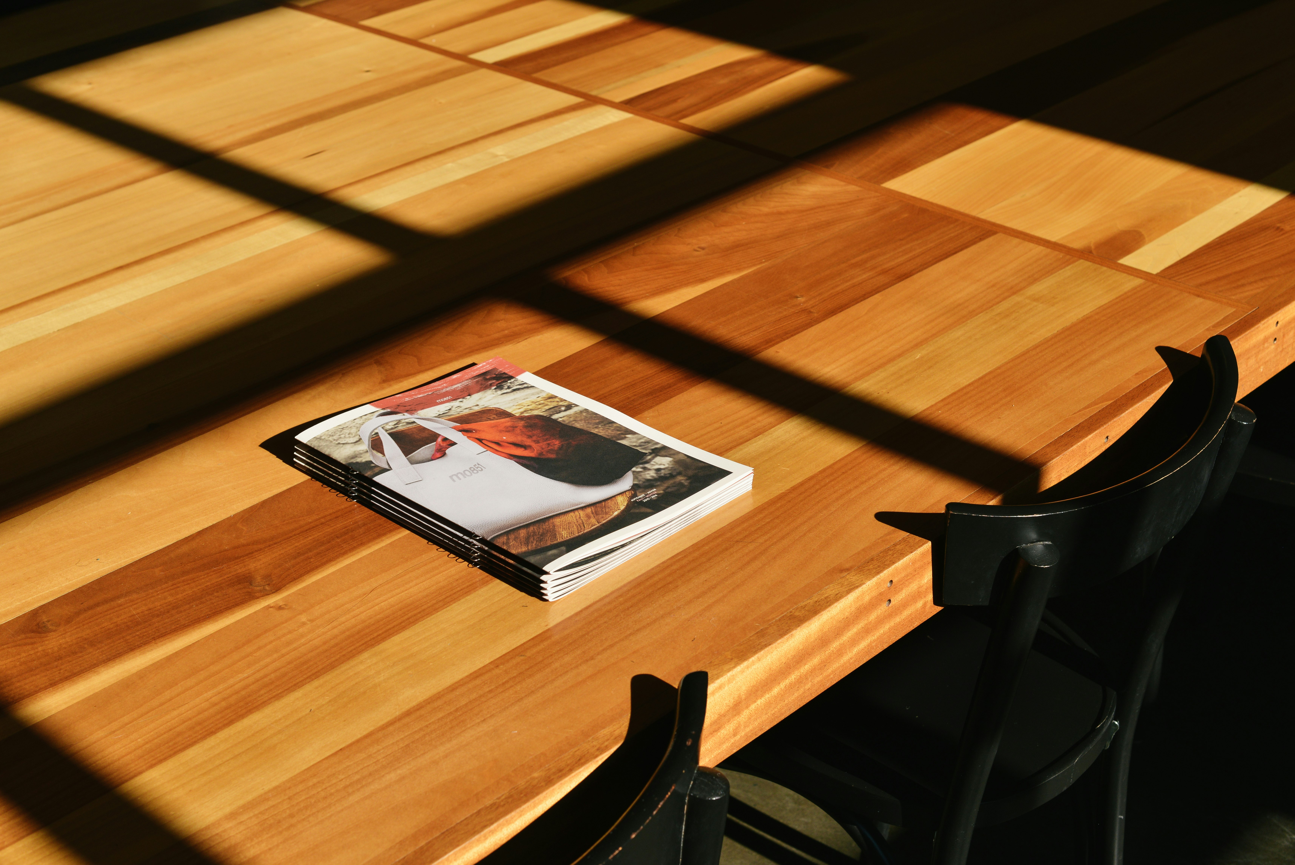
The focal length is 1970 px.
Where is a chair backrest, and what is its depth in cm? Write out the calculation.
Pixel: (1113, 497)
Edge pixels: (939, 603), (1234, 401)
Size in pixels = sqrt((1234 - 939)^2 + (603 - 401)^2) = 358 px
Real size: about 26.2 cm
Distance = focal length * real size / size in pixels = 1970 * 26.2 / 358 = 144.2 cm
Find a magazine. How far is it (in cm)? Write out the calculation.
Pixel: (518, 475)
Edge pixels: (293, 440), (740, 494)
Size in pixels = sqrt((740 - 293)^2 + (494 - 440)^2) = 450 px
Real size: about 34.0 cm
Distance = focal length * real size / size in pixels = 1970 * 34.0 / 450 = 148.8 cm
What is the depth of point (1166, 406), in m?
1.599
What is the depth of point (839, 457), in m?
1.548
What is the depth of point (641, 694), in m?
1.325
